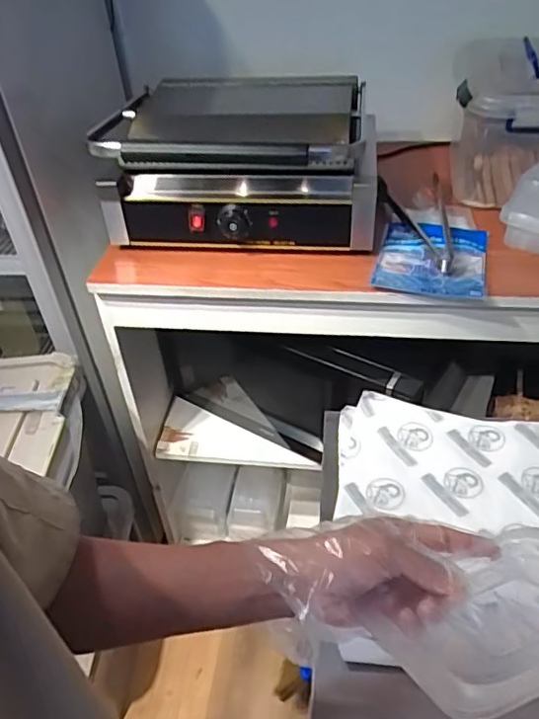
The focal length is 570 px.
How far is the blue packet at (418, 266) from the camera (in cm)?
88.1
